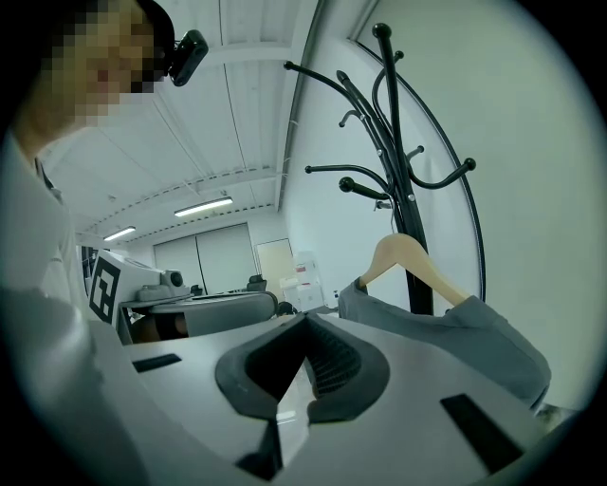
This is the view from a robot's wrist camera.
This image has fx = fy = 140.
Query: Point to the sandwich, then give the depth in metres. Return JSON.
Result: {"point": null, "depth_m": null}
